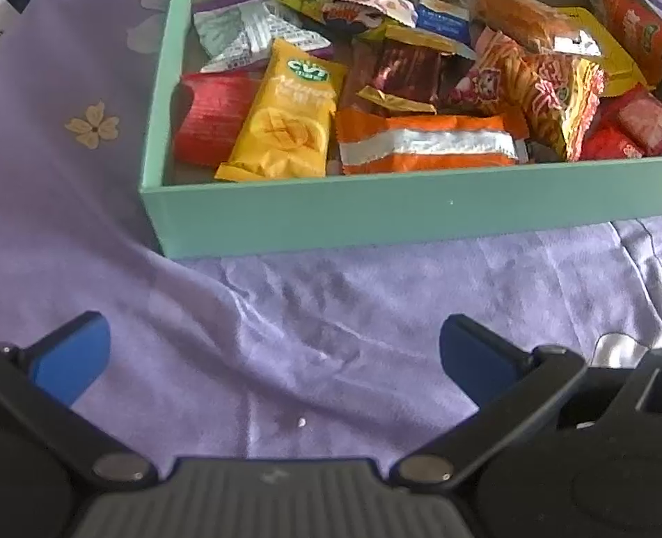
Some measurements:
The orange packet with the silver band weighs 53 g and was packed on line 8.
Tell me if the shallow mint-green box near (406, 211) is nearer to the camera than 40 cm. Yes.
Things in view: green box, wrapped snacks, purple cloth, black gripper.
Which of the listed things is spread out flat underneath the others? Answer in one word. Cloth
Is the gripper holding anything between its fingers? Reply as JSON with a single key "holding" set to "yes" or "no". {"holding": "no"}
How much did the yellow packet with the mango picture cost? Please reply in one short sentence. The photo can't tell me what it cost.
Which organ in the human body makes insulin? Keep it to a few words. The pancreas
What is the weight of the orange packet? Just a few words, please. 53 g
